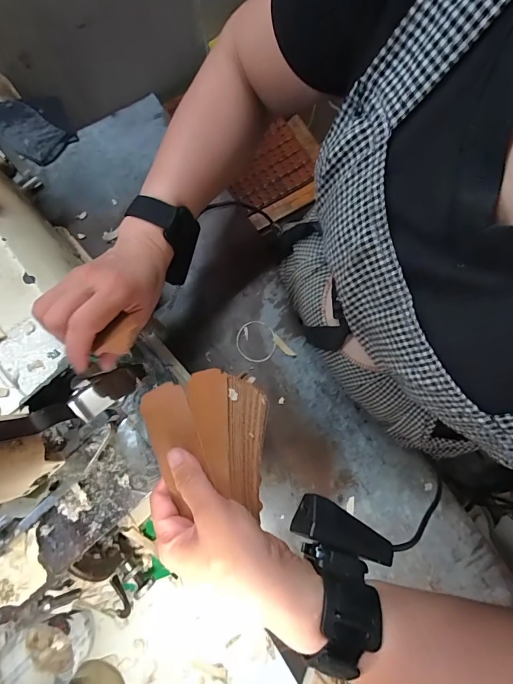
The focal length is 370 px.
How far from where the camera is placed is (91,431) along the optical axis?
285 millimetres

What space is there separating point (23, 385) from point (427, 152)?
337mm

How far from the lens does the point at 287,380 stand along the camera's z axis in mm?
450

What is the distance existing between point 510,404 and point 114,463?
274 mm

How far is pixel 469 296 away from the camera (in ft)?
0.623

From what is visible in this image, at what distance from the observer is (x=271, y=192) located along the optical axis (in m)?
0.692

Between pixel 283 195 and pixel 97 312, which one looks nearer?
pixel 97 312

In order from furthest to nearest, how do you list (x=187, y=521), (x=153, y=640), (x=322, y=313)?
1. (x=153, y=640)
2. (x=322, y=313)
3. (x=187, y=521)

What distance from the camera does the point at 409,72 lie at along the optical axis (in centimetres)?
18.8

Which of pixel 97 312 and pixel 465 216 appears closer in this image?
pixel 465 216

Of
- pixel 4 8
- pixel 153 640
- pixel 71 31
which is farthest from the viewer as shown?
pixel 71 31

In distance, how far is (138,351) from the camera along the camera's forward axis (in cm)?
33.8

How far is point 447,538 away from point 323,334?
0.924 ft

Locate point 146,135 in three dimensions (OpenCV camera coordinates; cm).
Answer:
(-15.3, -29.0, 51.1)

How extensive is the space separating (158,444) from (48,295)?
5.54 inches

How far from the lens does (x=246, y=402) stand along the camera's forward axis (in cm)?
27.4

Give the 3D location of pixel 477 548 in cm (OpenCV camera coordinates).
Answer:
(24.5, 23.0, 40.5)

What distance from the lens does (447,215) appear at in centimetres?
19.1

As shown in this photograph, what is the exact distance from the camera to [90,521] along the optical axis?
290 mm

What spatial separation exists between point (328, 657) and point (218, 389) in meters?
0.169

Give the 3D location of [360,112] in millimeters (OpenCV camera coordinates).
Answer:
(61, -135, 215)

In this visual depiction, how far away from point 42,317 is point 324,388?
1.012 feet

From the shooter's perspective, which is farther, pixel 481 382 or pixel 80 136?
pixel 80 136
